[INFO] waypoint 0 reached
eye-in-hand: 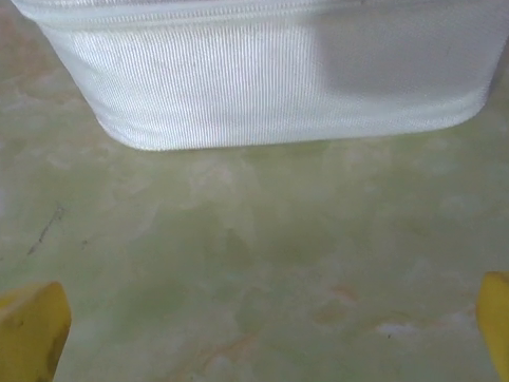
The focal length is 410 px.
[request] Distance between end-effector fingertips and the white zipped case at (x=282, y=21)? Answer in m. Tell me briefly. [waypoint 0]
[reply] 0.108 metres from the fingertips.
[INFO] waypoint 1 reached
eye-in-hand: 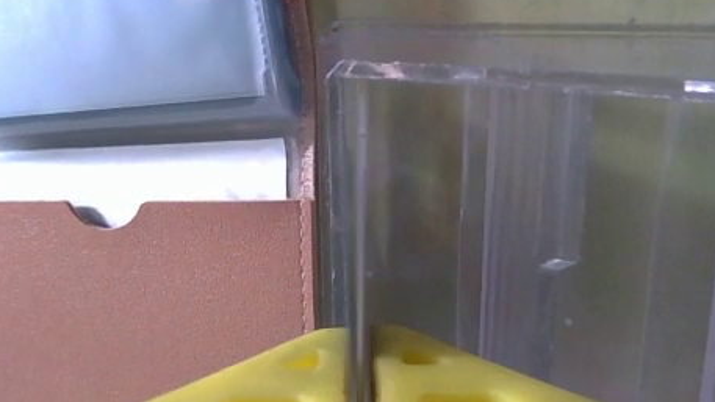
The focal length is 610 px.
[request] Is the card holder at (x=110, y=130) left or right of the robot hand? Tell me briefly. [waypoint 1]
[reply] Left, no doubt.
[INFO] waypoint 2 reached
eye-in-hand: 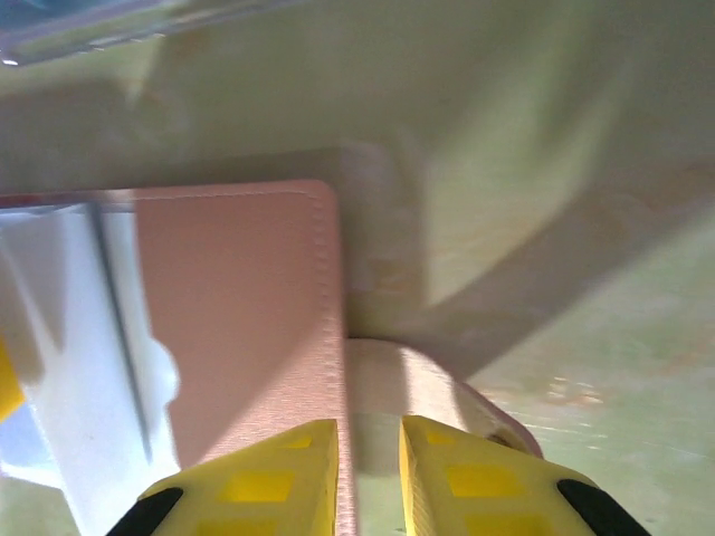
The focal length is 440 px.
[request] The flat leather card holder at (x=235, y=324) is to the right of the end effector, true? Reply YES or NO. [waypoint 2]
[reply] NO
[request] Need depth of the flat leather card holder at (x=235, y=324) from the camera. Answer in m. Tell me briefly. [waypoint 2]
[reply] 0.118 metres or so.
